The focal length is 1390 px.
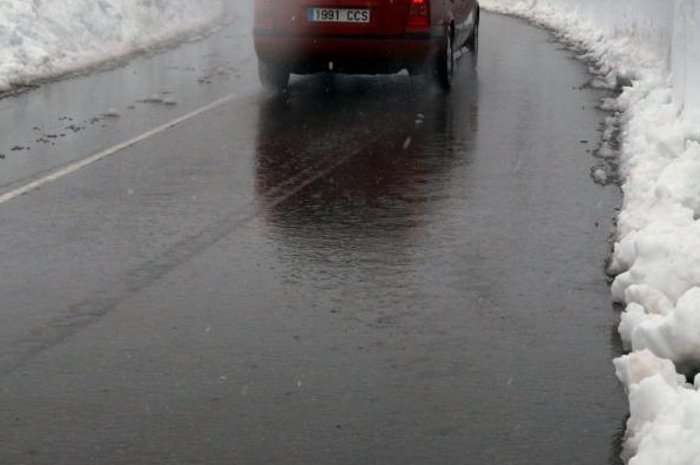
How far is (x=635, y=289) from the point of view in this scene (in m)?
6.05

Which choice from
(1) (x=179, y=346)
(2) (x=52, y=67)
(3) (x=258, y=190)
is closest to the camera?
(1) (x=179, y=346)

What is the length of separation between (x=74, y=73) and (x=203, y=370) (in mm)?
12021

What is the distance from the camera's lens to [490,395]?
16.9ft

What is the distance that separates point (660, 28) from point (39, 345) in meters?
11.4

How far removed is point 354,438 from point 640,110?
8165 millimetres

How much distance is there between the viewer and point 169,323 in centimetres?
612

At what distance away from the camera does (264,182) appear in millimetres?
9521

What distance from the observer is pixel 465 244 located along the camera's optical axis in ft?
25.0

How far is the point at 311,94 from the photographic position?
1479 cm

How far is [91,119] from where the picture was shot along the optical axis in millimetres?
12749

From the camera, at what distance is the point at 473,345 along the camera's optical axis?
5.76 meters

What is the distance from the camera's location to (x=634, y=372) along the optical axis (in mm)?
4988

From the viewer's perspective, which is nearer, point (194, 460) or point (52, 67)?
point (194, 460)

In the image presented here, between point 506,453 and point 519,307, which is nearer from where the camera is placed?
point 506,453

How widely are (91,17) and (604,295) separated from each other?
14740 millimetres

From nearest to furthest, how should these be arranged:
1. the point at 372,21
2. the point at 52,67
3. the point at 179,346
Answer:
the point at 179,346 → the point at 372,21 → the point at 52,67

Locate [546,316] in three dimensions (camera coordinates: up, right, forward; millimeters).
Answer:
(-376, 878, 6182)

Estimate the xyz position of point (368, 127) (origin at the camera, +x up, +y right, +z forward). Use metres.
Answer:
(0.93, 0.16, 12.30)

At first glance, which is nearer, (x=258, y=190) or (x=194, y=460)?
(x=194, y=460)

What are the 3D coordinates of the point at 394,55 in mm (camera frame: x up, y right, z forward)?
(1794, 446, 14116)

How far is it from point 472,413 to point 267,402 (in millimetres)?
749

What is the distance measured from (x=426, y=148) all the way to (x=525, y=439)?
6.47 meters
